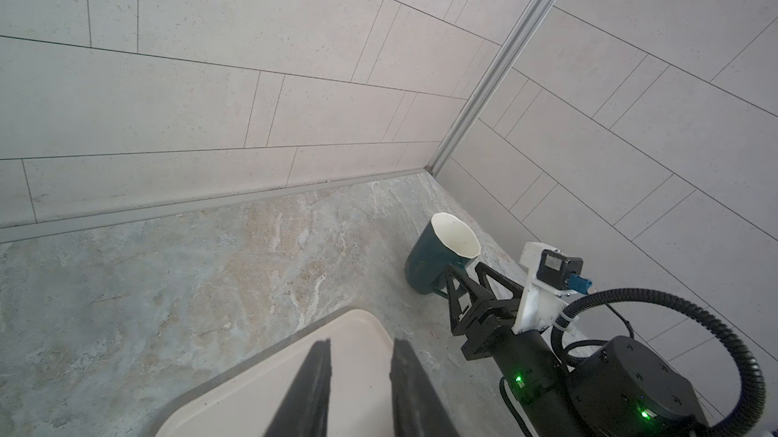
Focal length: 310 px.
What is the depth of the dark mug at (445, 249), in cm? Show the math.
Actual size ≈ 12.7 cm
Edge pixels: (417, 291), (463, 223)
Size in the image = sqrt((463 - 417)^2 + (291 - 223)^2) = 82 px
Distance from the camera = focal length * actual size / size in the image = 310 * 12.7 / 82 = 48.0 cm
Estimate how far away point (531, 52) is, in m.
0.706
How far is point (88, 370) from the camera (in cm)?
28.0
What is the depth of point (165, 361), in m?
0.309
